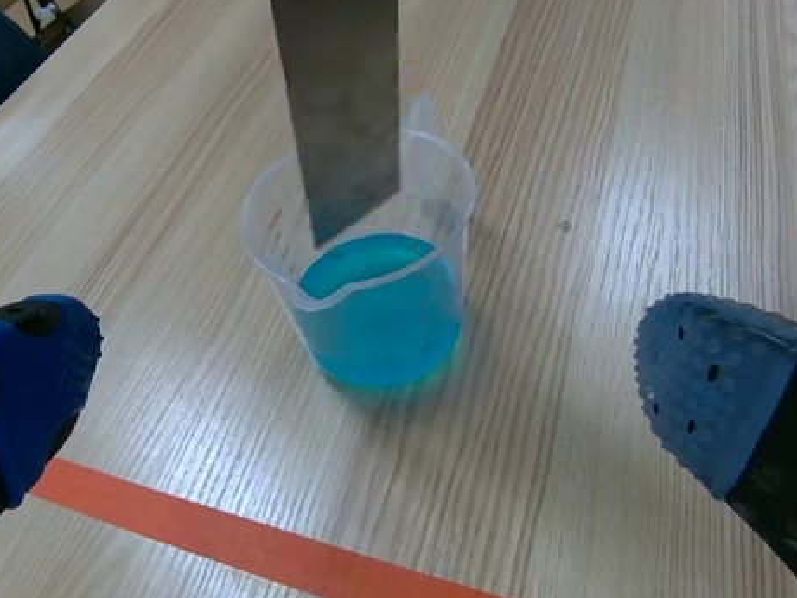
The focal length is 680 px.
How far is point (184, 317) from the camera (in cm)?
36.8
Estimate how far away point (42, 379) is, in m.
0.098
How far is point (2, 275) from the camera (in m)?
0.427
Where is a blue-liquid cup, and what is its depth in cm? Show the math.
Location: (372, 299)
Opposite edges: (275, 288), (465, 242)
Size in pixels = √((465 − 275)² + (288 − 242)²) = 195 px
Real size ≈ 7.3 cm
Depth = focal length × real size / size in pixels = 680 × 7.3 / 195 = 25.5 cm
